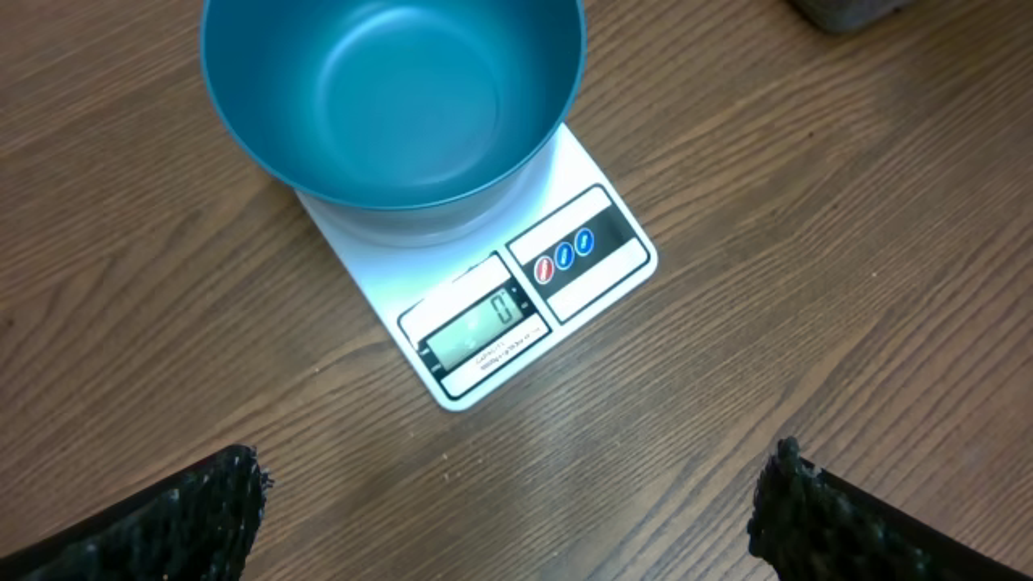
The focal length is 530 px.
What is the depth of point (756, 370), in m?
0.314
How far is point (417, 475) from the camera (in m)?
0.292
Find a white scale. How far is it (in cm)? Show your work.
Position in the image: (486, 284)
Edges: (374, 307), (591, 161)
Size in the image = √((591 − 374)² + (307 − 161)²) = 262 px
Real size ≈ 15.0 cm
Distance from the camera = focal length × real size / size in the image = 530 × 15.0 / 262 = 30.3 cm
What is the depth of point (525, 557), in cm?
28.7
